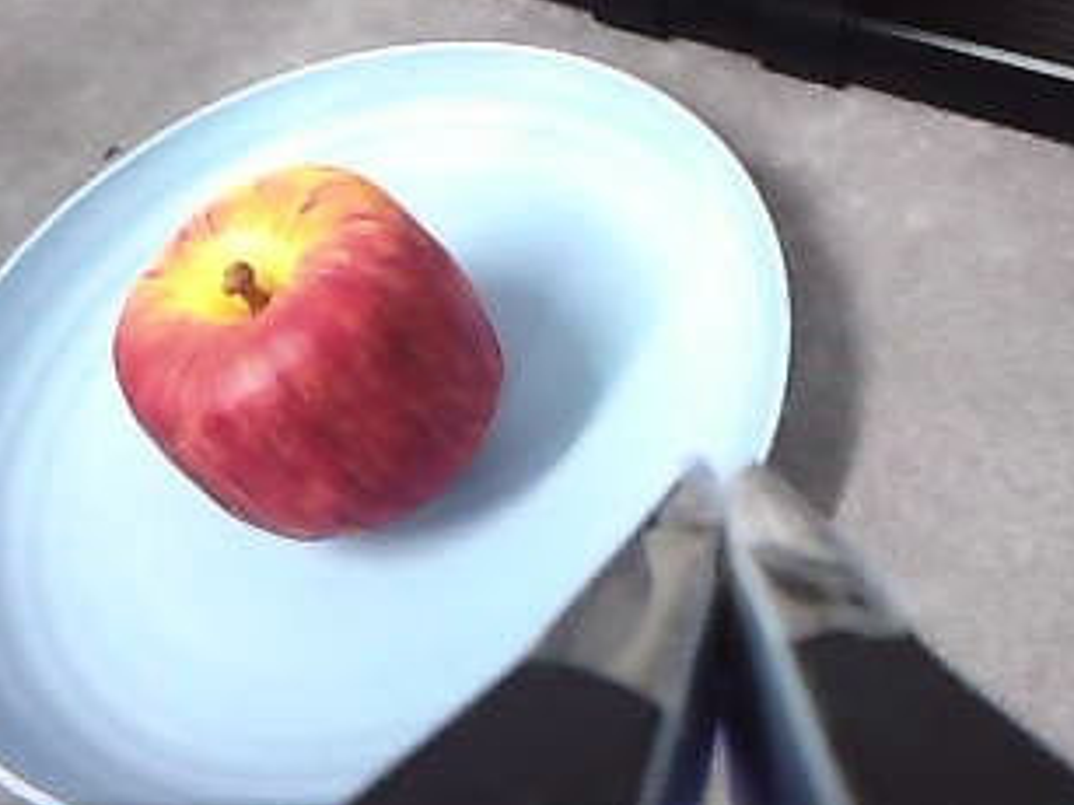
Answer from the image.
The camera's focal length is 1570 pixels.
1. narrower than 40 millimeters, the apple at (302, 344)? Return a boolean.
false
2. Find the depth of the blue plate at (131, 652).
327 millimeters
